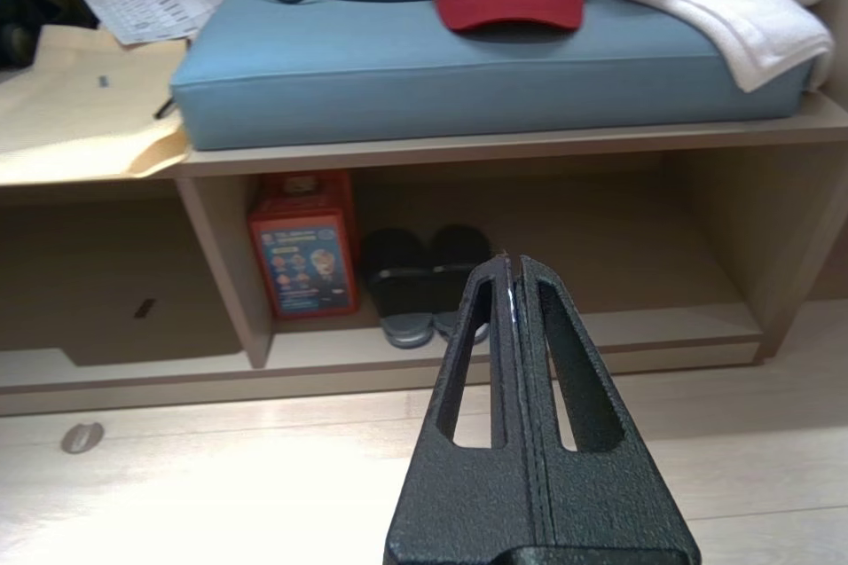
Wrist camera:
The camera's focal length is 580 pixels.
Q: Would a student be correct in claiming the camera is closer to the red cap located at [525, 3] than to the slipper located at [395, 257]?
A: yes
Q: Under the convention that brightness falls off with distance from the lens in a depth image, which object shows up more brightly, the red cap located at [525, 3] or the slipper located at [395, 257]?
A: the red cap
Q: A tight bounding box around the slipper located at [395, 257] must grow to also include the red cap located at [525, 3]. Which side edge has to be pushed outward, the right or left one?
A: right
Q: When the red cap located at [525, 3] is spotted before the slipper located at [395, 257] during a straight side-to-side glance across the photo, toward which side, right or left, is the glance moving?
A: left
